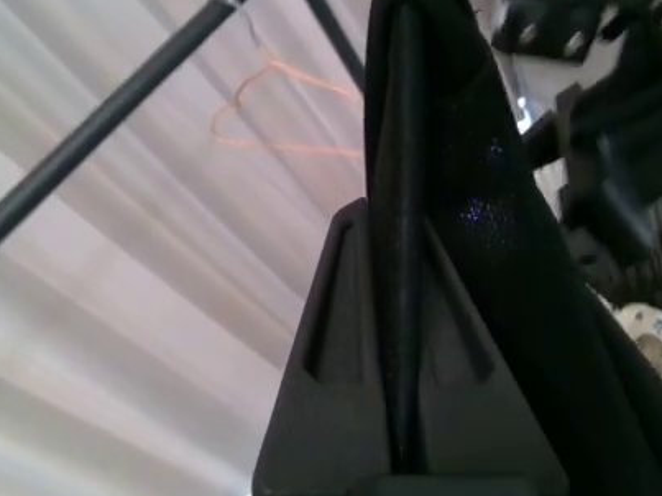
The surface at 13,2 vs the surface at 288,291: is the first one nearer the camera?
Yes

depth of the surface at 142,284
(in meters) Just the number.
1.073

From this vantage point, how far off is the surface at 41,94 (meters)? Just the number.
0.860

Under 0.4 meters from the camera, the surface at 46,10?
No

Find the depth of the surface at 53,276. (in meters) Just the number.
0.951

